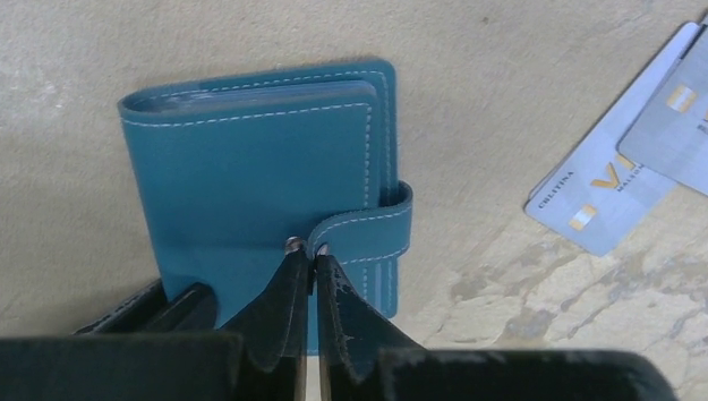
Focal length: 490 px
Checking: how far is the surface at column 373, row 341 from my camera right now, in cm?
approx. 8 cm

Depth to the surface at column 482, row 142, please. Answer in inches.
approx. 7 in

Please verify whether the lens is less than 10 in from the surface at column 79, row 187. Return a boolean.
true

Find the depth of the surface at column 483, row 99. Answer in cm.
approx. 17 cm

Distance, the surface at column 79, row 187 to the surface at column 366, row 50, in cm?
approx. 10 cm

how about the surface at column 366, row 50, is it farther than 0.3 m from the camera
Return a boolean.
false

